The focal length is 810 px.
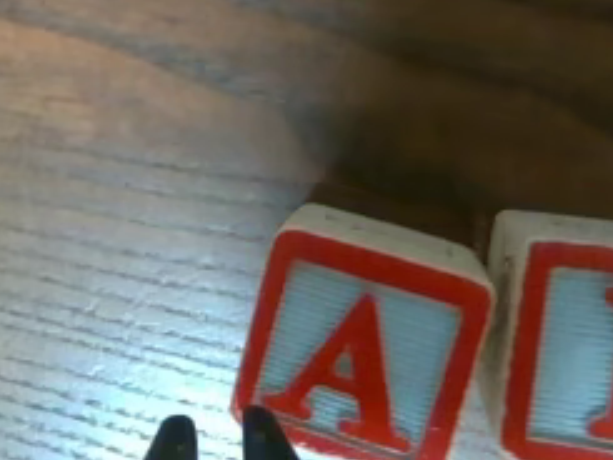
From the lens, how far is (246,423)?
90 millimetres

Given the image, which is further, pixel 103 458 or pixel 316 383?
pixel 103 458

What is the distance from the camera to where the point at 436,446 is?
11.0cm

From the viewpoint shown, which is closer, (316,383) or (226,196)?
(316,383)

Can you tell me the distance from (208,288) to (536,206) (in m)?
0.055

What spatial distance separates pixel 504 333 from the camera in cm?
11.1

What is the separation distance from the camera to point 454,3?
0.131m

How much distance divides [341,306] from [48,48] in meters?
0.072

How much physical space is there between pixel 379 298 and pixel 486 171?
1.47 inches

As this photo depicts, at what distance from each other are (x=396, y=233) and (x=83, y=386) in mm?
64

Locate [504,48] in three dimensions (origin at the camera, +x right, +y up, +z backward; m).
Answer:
(0.031, 0.029, -0.131)

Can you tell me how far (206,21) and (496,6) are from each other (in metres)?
0.047

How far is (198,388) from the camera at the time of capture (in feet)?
0.472

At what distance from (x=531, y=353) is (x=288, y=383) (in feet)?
0.102

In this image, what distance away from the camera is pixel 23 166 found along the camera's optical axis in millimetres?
142

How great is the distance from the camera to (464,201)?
135 mm

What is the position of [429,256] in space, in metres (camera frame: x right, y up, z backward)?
(0.016, -0.003, -0.113)

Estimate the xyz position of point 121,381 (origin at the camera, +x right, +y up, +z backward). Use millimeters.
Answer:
(-34, -27, -145)

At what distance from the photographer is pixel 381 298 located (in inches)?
4.25

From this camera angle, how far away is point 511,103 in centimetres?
13.2

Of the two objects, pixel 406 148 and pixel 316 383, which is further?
pixel 406 148
